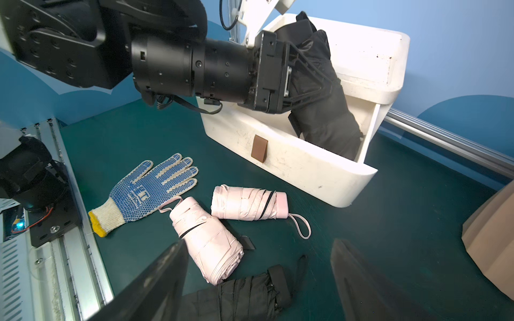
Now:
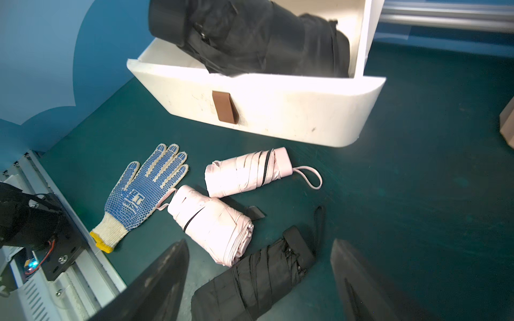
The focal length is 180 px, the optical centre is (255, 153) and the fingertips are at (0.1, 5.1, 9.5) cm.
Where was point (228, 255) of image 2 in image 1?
[216, 273]
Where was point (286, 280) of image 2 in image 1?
[263, 313]
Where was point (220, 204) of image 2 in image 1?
[219, 224]
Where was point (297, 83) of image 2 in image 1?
[320, 153]
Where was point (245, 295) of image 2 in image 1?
[224, 314]
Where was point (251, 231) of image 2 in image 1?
[240, 258]
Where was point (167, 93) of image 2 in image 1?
[216, 122]
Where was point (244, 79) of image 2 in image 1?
[283, 136]
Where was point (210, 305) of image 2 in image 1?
[190, 315]
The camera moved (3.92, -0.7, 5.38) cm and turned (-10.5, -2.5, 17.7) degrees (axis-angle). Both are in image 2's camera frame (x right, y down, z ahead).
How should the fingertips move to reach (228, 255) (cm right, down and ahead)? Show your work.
Match in image 1: (216, 273)
Lens distortion: small, but non-square pixels can throw off triangulation
Estimated depth ≈ 26.2 cm
Right of the camera ≈ -4.0 cm
Down from the camera ≈ 13.8 cm
Offset = (right, down, depth) - fingertips = (-4.0, 13.8, 26.2) - (0.1, 5.1, 9.5) = (-4.1, 8.7, 16.7) cm
Would the fingertips close on that exact spot? no
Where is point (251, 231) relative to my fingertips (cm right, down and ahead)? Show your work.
Match in image 1: (240, 258)
Lens distortion: small, but non-square pixels can throw off triangulation
Estimated depth ≈ 29.3 cm
Right of the camera ≈ -0.7 cm
Down from the camera ≈ 11.8 cm
Offset = (right, down, depth) - fingertips = (-0.7, 11.8, 29.3) - (0.1, 5.1, 9.5) = (-0.8, 6.7, 19.8) cm
Would the fingertips close on that exact spot? no
